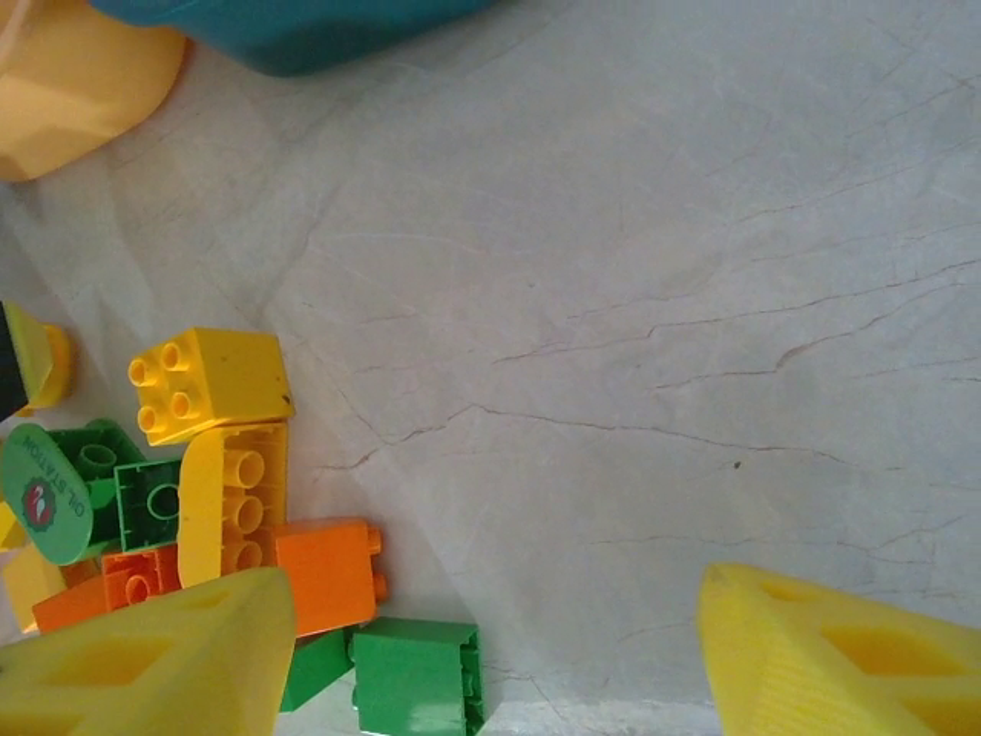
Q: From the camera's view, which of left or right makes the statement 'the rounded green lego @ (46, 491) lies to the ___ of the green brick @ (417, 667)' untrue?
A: right
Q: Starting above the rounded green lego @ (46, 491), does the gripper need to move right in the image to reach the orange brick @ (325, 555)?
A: yes
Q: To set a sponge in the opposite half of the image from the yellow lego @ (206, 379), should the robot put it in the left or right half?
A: right
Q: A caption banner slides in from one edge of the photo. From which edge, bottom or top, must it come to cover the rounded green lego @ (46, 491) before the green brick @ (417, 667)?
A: top
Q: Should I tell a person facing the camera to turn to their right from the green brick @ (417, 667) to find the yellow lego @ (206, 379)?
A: yes
